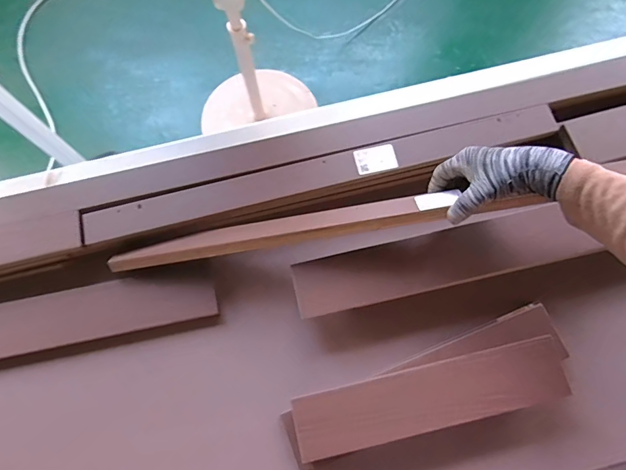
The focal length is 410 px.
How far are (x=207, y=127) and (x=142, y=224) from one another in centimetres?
96.6

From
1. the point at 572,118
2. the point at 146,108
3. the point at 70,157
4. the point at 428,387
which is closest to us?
the point at 428,387

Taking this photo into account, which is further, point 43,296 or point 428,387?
point 43,296

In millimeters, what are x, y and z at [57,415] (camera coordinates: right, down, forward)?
(-372, 263, 594)

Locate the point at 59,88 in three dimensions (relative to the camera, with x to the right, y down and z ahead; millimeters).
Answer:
(-987, -571, 1589)

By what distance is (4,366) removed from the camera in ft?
1.948

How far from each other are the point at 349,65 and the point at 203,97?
590 mm

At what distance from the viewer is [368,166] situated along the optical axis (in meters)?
0.630

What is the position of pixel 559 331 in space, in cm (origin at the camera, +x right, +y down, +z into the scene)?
(36.4, 14.3, 60.2)

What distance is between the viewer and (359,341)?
619mm

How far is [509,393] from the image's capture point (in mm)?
533

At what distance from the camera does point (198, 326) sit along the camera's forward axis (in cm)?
62.4

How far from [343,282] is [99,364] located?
0.386m

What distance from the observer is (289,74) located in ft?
5.020

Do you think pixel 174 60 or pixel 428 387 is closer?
pixel 428 387

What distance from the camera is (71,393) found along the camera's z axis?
60.1cm

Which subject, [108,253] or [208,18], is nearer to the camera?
[108,253]

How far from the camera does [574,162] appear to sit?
1.503 feet

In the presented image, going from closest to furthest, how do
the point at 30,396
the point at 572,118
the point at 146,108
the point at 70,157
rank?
the point at 30,396, the point at 572,118, the point at 70,157, the point at 146,108

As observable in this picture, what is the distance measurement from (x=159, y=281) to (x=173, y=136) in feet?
3.443

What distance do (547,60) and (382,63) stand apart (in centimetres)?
95.6

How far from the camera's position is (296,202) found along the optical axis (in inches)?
24.80

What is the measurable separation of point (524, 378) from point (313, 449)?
0.290 meters
